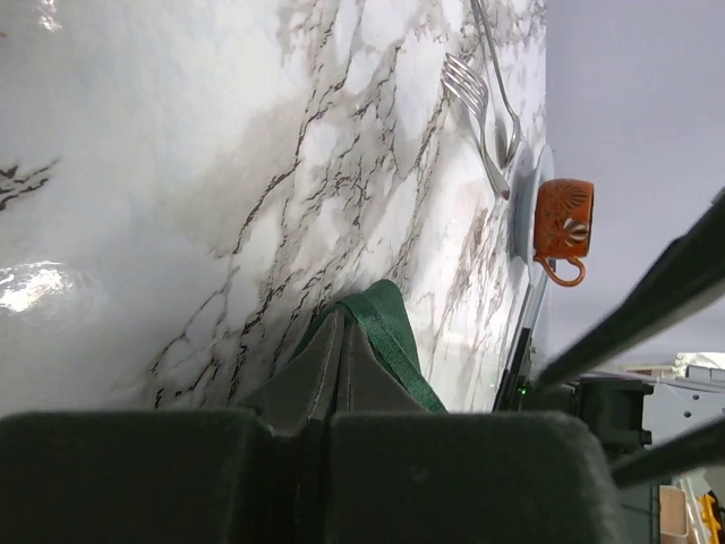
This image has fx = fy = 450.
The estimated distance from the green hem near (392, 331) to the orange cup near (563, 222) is 321 mm.
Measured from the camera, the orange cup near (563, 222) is 424 mm away.
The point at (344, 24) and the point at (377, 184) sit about 58 mm from each other.
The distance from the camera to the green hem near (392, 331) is 168 mm.
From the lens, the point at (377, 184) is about 179 mm away.
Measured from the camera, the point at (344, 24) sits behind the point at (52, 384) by 69 mm.
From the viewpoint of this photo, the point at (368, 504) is 29 mm away.
